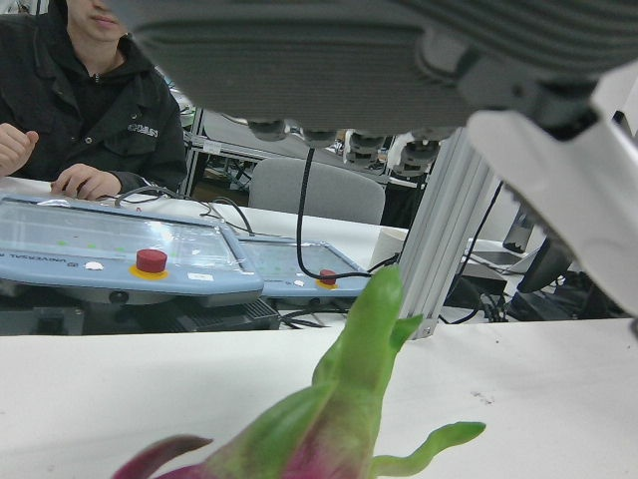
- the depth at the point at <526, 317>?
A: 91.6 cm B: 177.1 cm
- A
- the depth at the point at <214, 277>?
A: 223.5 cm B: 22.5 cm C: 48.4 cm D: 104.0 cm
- C
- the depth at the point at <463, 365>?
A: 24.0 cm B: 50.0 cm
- B
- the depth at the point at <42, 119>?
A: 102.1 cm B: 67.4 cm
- A
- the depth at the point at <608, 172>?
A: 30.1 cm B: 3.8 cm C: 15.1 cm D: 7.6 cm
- D
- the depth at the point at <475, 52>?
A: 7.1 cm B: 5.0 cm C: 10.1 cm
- A
